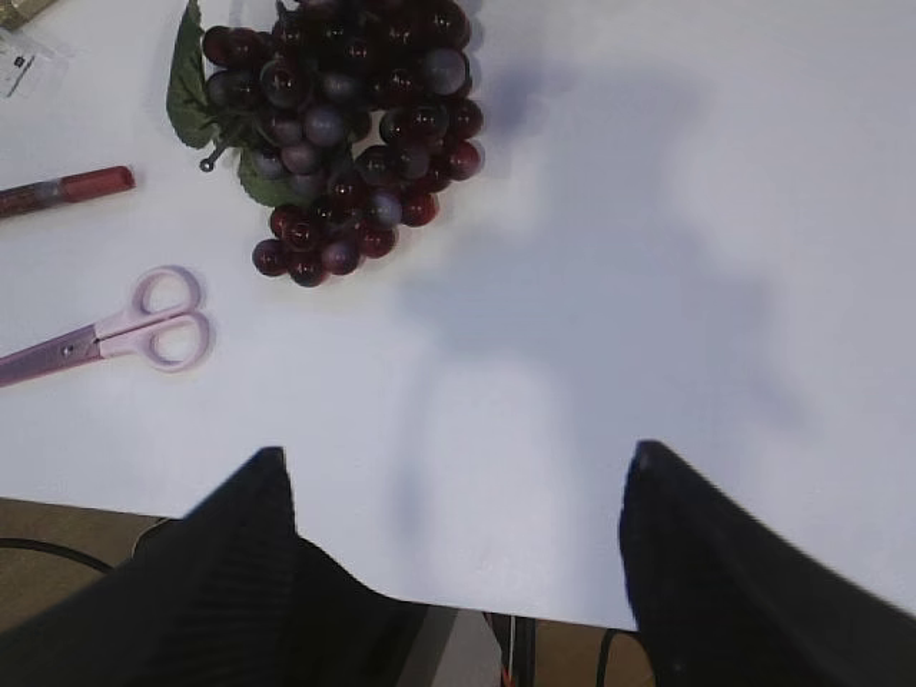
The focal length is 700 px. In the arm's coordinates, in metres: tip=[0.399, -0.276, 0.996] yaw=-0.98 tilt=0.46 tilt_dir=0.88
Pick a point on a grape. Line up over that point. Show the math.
Grape: at (337, 129)
Spot straight below the gripper: (507, 375)
Error right in the image: about -0.073 m
Error up in the image: about 0.109 m
Image right, in the arm's axes = (cos(yaw), sin(yaw)) = (cos(-0.98), sin(-0.98)) = (0.557, -0.830)
Image up, in the arm's axes = (-sin(yaw), cos(yaw)) = (0.830, 0.557)
Move = error right * image right + error up * image up = -0.073 * (0.557, -0.830) + 0.109 * (0.830, 0.557) = (0.050, 0.121) m
Target = tip + move = (0.399, -0.276) + (0.050, 0.121) = (0.449, -0.155) m
Distance to move = sqrt(0.050^2 + 0.121^2) = 0.131 m
Lined up before the move (within 0.02 m)? 0.131 >= 0.02, so no
